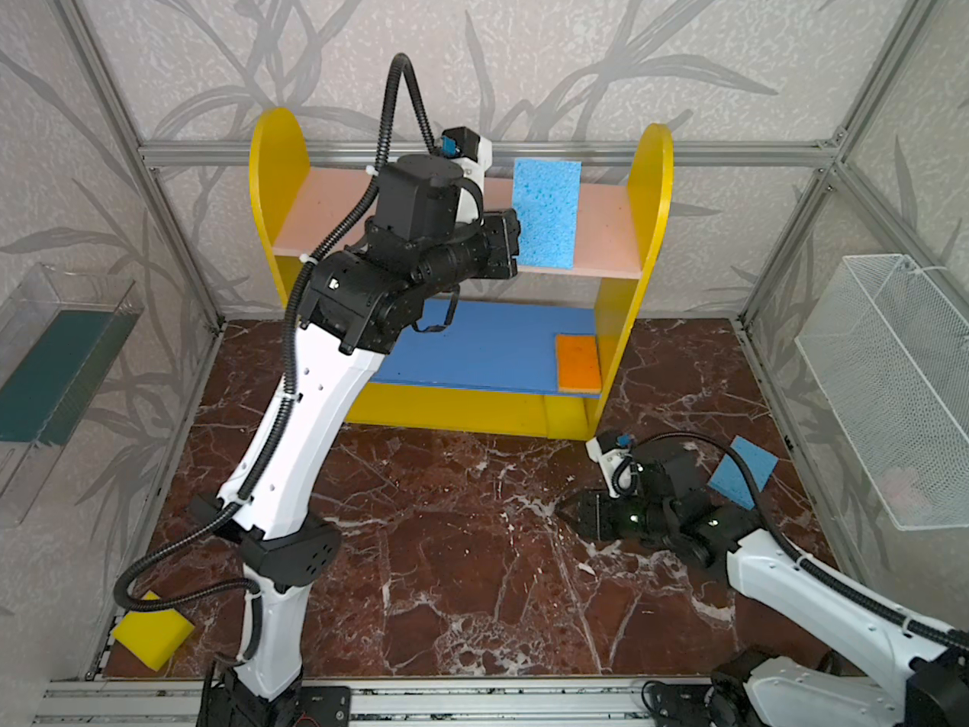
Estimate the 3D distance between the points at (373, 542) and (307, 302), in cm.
56.6
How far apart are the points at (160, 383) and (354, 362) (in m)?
0.810
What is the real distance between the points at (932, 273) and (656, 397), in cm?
46.3
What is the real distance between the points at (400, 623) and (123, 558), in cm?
49.6
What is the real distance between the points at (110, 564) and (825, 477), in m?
1.258
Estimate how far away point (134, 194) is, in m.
0.990
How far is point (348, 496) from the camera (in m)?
0.963
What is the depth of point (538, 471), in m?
1.000
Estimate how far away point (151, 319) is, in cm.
105.6
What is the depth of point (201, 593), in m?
0.512
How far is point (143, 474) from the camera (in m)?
1.018
